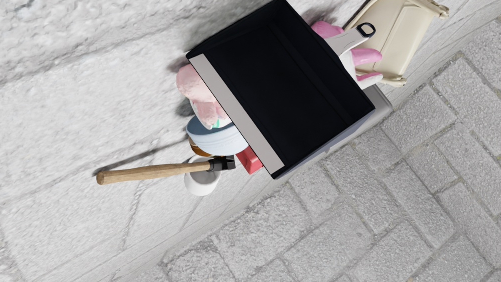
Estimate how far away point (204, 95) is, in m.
0.710
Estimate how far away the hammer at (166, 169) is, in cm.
96.8
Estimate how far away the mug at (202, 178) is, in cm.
123.5
